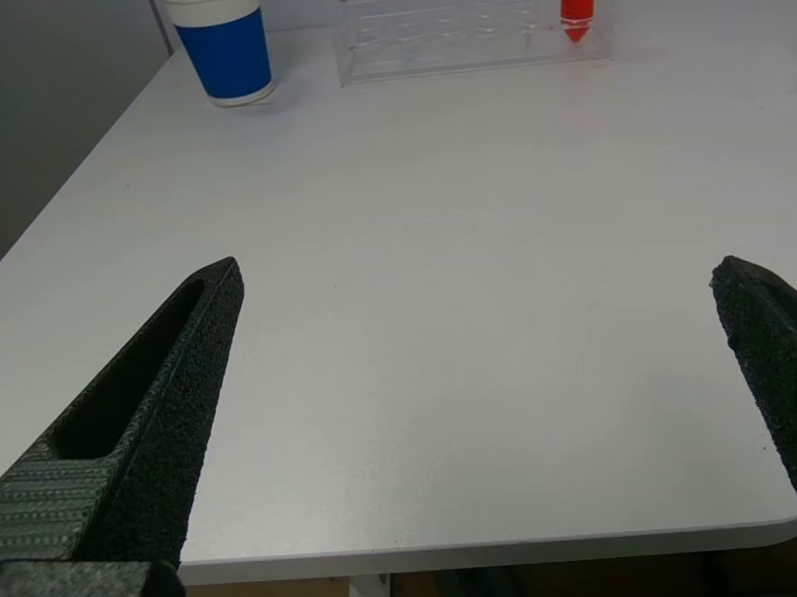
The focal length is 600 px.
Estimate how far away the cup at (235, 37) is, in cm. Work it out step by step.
True size: about 6.5 cm
Edge pixels: (185, 47), (263, 32)
Size in pixels = sqrt((263 - 185)^2 + (47 - 32)^2) = 79 px
Distance from the camera = focal length * true size / size in pixels = 600 * 6.5 / 79 = 49.4 cm
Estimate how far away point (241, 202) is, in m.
0.409
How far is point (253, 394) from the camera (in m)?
0.283
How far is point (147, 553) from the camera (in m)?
0.079
